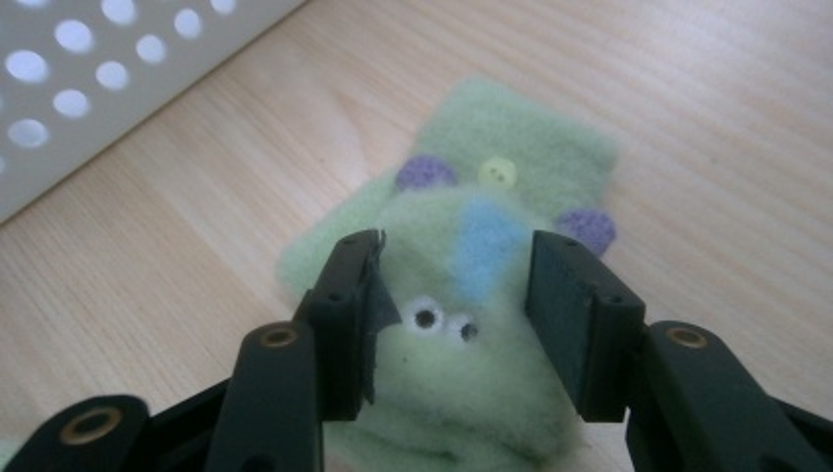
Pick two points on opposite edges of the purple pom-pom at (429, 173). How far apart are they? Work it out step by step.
Physical size: about 1.6 cm
Opposite edges: (397, 173), (454, 173)
Size in the image = 454 - 397 = 57 px
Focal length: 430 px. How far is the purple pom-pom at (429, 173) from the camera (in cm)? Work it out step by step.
Distance = focal length * physical size / size in the image = 430 * 1.6 / 57 = 12.1 cm
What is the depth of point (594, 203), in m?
0.128
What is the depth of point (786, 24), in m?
0.162
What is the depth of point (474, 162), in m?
0.130
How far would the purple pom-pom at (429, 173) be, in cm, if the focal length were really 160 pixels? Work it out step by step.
Distance = focal length * physical size / size in the image = 160 * 1.6 / 57 = 4.5 cm
